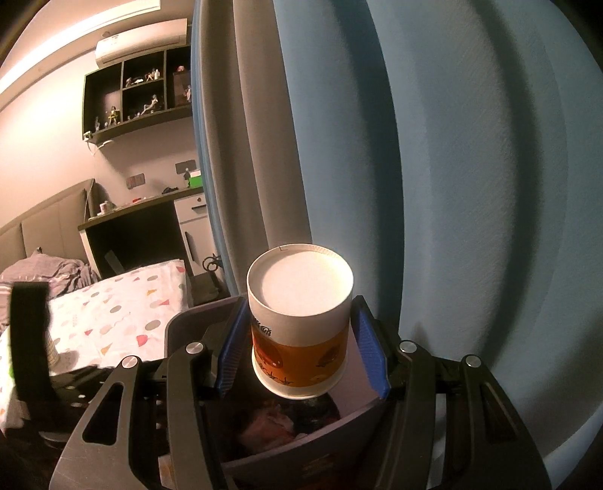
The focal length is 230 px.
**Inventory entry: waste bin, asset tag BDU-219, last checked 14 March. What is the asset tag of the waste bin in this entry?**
The waste bin's asset tag is BDU-219.

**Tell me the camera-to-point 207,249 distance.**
Approx. 1414 mm

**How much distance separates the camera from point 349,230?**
Approx. 242 mm

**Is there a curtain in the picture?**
Yes, there is a curtain in the picture.

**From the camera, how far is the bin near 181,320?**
Approx. 280 mm

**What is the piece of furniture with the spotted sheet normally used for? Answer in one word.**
Sleeping

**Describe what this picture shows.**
A gripper holds a white and orange paper cup over a dark bin in a bedroom, with blue and grey curtains on the right and a bed, a desk and a wall shelf in the background.

